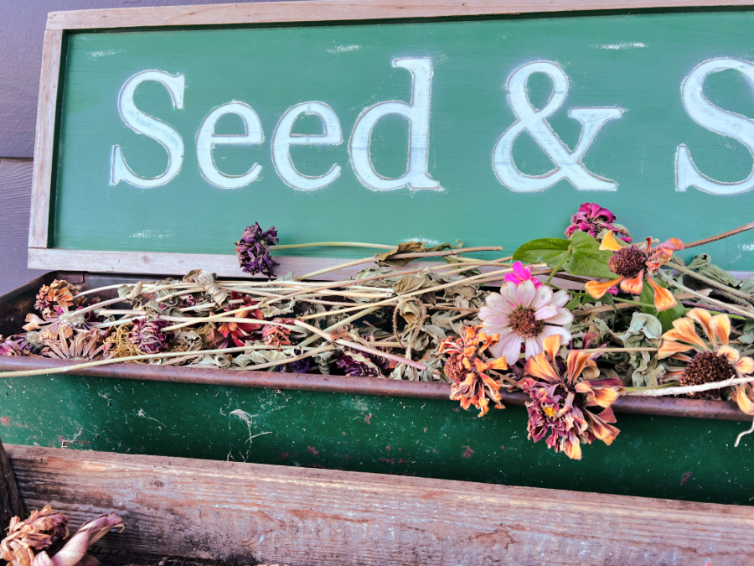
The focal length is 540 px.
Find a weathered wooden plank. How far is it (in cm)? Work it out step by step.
Position in the image: (45, 138)
Edge pixels: (37, 246), (54, 29)
Span in the image = sqrt((54 - 37)^2 + (246 - 29)^2) = 218 px
Actual span: about 20.0 cm
Distance from the camera = focal length * actual span / span in the image = 540 * 20.0 / 218 = 49.5 cm
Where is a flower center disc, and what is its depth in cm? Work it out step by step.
Position in the image: (706, 370)
Edge pixels: (681, 376), (731, 366)
Span in the image = sqrt((731 - 681)^2 + (376 - 366)^2) = 51 px
Actual span: about 2.6 cm
Distance from the camera = focal length * actual span / span in the image = 540 * 2.6 / 51 = 27.5 cm
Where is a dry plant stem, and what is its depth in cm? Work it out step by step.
Position in the image: (410, 294)
Edge pixels: (302, 319), (512, 269)
Span in the image = sqrt((512 - 302)^2 + (319 - 269)^2) = 216 px
Actual span: about 13.8 cm
Distance from the camera = focal length * actual span / span in the image = 540 * 13.8 / 216 = 34.5 cm
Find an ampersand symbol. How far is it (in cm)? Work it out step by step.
Position in the image: (548, 135)
Edge pixels: (528, 63), (578, 189)
Span in the image = sqrt((578 - 528)^2 + (189 - 63)^2) = 136 px
Actual span: about 11.1 cm
Distance from the camera = focal length * actual span / span in the image = 540 * 11.1 / 136 = 44.1 cm
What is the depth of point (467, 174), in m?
0.459
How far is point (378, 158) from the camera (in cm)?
47.0
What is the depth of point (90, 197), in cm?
50.5
